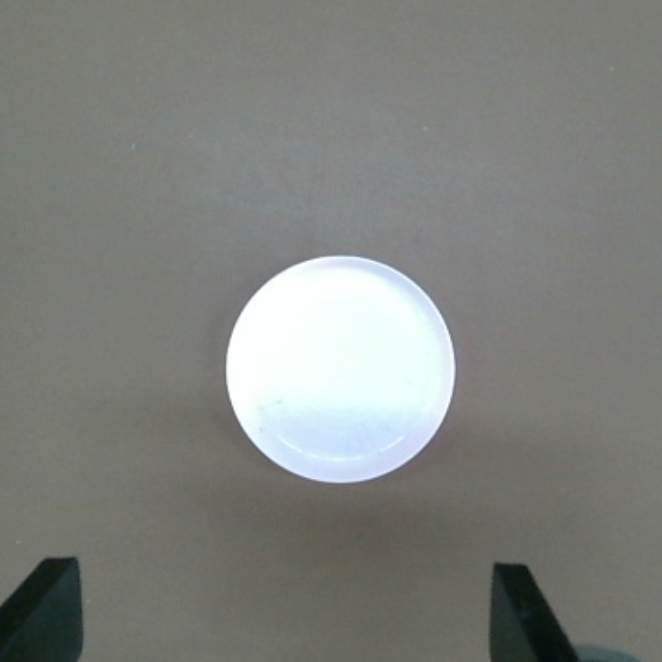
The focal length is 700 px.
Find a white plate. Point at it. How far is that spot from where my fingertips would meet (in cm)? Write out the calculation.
Where the fingertips would meet: at (292, 579), depth ≈ 16.4 cm
White plate: at (340, 359), depth ≈ 57.6 cm
Forward = object depth - fingertip depth = 57.6 - 16.4 = 41.2 cm
Right of the fingertips ≈ 1.2 cm
Down from the fingertips ≈ -3.2 cm
Distance = √(forward² + right² + down²) = √(41.2² + 1.2² + (-3.2)²) = 41.3 cm
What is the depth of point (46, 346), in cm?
58.4
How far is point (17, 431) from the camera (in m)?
0.59
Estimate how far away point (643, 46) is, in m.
0.57
